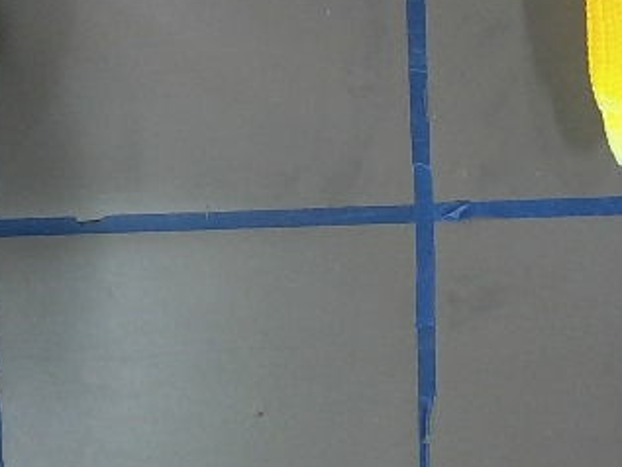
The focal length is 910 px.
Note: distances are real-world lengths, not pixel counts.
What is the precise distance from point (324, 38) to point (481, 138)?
0.326ft

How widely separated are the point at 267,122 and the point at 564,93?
0.519 feet

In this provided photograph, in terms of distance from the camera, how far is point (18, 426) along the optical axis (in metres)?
0.520

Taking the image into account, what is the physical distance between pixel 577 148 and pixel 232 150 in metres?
0.185

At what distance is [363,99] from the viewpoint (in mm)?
485

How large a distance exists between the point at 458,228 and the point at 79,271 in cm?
20.9

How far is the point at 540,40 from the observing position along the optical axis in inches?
18.72

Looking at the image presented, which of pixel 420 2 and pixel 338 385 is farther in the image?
pixel 338 385

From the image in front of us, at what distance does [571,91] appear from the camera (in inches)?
18.84

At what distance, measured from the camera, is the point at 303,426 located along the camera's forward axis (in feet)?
1.676

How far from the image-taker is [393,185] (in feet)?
1.608

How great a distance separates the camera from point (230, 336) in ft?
1.660

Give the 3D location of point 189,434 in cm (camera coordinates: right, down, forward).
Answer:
(-6.8, 11.2, 51.5)

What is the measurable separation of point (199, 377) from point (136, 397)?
37 mm

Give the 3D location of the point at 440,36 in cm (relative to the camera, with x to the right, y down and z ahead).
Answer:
(6.9, -10.4, 47.8)

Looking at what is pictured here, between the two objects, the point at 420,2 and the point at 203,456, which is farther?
the point at 203,456

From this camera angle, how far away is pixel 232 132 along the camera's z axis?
0.491 metres

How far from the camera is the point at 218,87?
19.20 inches

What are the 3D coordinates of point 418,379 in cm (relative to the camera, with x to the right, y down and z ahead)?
(5.9, 8.0, 50.4)

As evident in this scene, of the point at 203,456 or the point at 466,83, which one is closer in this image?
the point at 466,83

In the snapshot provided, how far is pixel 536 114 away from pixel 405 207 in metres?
0.085
